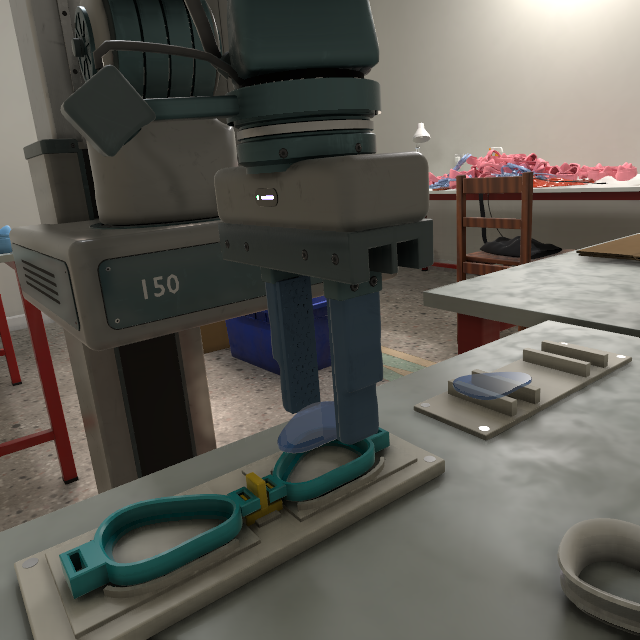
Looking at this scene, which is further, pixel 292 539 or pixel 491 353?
pixel 491 353

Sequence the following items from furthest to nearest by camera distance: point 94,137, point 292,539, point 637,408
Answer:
point 637,408 > point 292,539 > point 94,137

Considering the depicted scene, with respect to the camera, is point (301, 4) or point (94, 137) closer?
point (94, 137)

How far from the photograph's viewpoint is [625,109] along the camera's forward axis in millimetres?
3188

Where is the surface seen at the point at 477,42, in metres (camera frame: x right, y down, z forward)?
(1.137, -2.004, 3.870)

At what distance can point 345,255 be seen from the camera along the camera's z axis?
205mm

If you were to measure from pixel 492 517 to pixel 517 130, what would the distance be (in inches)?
158.03

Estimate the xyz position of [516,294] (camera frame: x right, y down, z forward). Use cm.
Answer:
(24.0, -3.1, 65.4)

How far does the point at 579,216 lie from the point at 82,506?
12.566ft

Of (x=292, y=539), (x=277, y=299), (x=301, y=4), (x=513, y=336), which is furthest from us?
(x=513, y=336)

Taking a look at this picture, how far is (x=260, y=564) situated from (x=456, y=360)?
10.90 inches

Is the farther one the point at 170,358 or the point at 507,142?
the point at 507,142

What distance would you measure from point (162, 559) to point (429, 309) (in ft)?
10.89

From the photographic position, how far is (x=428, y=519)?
10.06 inches

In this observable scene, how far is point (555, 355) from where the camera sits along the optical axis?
16.16 inches

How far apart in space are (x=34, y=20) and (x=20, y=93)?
3526mm

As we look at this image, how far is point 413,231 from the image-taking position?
0.22 m

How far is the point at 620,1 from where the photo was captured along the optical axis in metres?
3.09

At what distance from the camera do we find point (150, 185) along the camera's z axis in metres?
0.48

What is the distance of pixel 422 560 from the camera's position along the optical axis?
23.0cm

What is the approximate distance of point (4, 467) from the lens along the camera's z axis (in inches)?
73.33

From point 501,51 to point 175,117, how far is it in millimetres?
4173

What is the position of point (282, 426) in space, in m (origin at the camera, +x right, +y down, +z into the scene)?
(-0.025, 0.072, 0.360)
